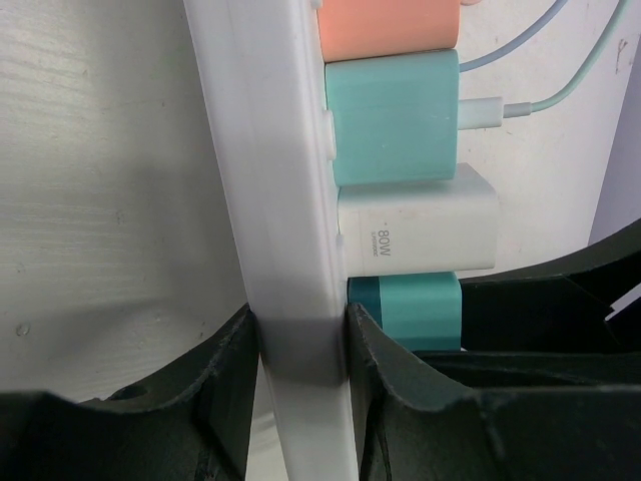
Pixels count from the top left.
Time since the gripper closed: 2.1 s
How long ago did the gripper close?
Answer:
The gripper closed 2.1 s ago.
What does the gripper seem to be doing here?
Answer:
It seems to be handling a power strip with several chargers plugged into it.
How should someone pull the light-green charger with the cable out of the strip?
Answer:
Grip its body, not the cable
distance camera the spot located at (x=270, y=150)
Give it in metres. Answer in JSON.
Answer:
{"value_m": 0.109}
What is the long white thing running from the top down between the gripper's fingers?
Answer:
It is a white power strip.
